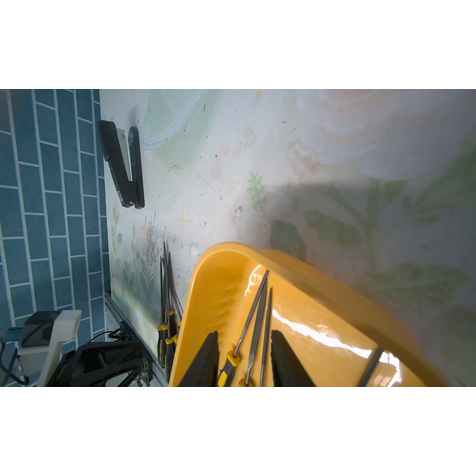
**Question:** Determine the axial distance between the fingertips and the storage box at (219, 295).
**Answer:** approx. 67 millimeters

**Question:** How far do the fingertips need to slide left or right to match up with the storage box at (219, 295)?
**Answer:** left 21 millimeters

